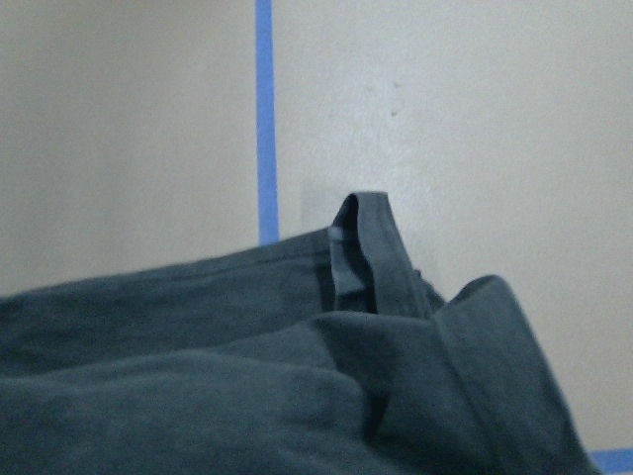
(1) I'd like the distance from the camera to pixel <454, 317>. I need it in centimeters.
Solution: 18.7 cm
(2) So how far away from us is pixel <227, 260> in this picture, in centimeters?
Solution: 21.4 cm
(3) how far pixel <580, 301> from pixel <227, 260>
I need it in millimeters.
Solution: 181 mm
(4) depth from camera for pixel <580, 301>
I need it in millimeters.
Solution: 237 mm
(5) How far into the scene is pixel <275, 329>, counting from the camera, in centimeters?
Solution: 20.4 cm
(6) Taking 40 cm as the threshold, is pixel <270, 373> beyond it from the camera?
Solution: no
